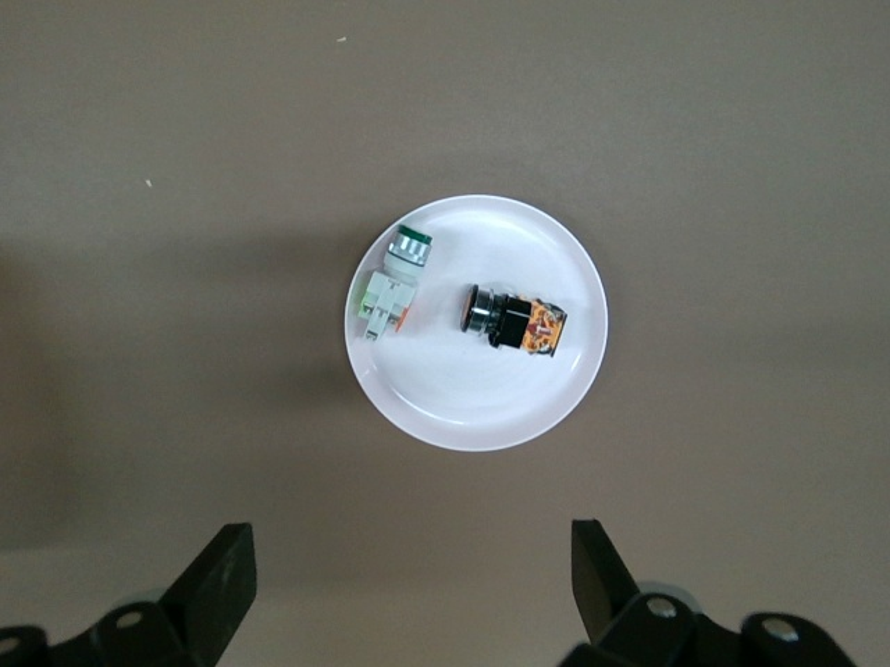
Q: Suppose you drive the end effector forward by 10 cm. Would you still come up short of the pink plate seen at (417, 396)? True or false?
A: True.
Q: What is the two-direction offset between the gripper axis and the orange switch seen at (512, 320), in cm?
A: Right by 5.6 cm, up by 4.7 cm.
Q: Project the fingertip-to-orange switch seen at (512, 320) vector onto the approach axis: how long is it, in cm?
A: Around 20.6 cm.
